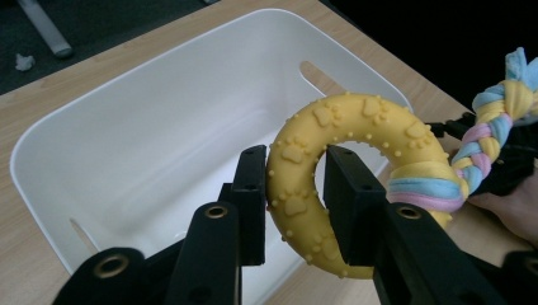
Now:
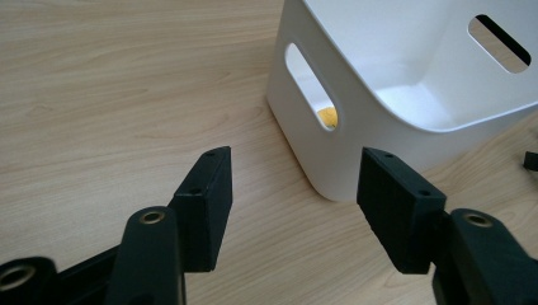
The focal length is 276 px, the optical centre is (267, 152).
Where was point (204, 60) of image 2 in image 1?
hidden
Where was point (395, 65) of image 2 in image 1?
[255, 113]
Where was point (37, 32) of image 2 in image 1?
out of view
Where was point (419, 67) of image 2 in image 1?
[279, 110]
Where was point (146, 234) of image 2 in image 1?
on the gripper
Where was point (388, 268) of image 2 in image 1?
out of view
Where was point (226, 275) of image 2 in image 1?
out of view
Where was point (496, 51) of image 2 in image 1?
[362, 48]
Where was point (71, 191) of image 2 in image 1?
out of view
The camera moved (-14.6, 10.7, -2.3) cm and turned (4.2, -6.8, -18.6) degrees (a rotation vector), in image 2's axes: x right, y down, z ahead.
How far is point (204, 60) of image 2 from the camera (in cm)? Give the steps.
Same point in image 1: hidden, so can't triangulate
Depth ≈ 34.6 cm
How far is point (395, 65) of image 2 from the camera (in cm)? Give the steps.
Same point in image 1: (255, 113)
Lens distortion: small
Corrected for the turn = (255, 113) rotated by (-4.2, 6.8, 18.6) degrees = (297, 137)
Shift in x = 297 − 395 = -98 px
Pixels from centre = 297 − 267 = 30 px
Depth = (focal length × move right − pixels from centre × move ahead) ÷ shift = (276 × (-14.6) − 30 × (-2.3)) ÷ (-98) = (-4029.6 − (-69)) ÷ (-98) = -3960.6 ÷ (-98) = 40.4 cm
